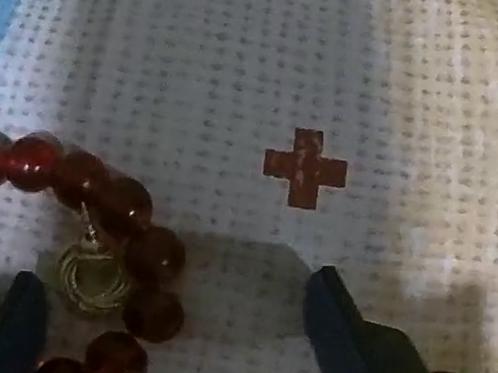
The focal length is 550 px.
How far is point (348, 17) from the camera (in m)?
0.140
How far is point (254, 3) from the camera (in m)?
0.143
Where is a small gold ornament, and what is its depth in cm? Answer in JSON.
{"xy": [95, 284], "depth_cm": 11.8}
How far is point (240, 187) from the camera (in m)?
0.125
